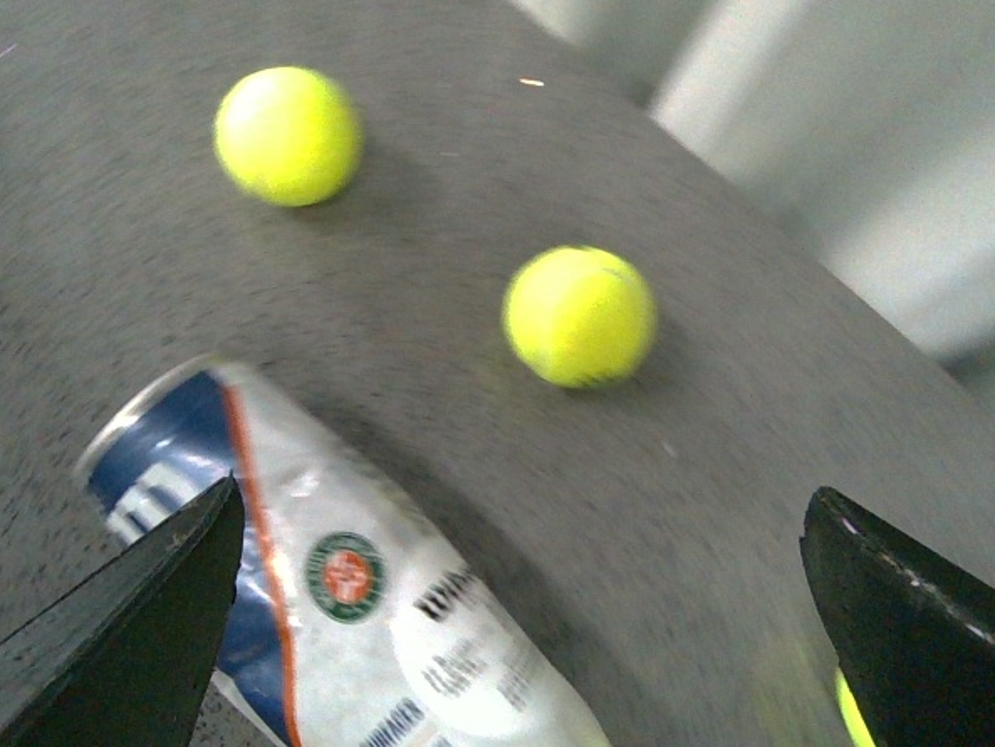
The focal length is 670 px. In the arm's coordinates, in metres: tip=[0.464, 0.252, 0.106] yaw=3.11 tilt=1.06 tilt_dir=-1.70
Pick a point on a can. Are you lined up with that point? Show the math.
Can: at (343, 598)
Going straight down, the gripper lands at: (407, 626)
Offset right in the picture ≈ -0.021 m
Offset up in the picture ≈ 0.007 m
Picture right, in the arm's axes = (cos(yaw), sin(yaw)) = (cos(3.11), sin(3.11)) = (-1.000, 0.032)
Picture up, in the arm's axes = (-sin(yaw), cos(yaw)) = (-0.032, -1.000)
Move = offset right × picture right + offset up × picture up = -0.021 × (-1.000, 0.032) + 0.007 × (-0.032, -1.000) = (0.021, -0.008) m
New position = tip + move = (0.464, 0.252) + (0.021, -0.008) = (0.485, 0.244) m
Length of the move = √(0.021² + (-0.008)²) = 0.022 m
Lined up (within 0.02 m)? 0.022 ≥ 0.02, so no
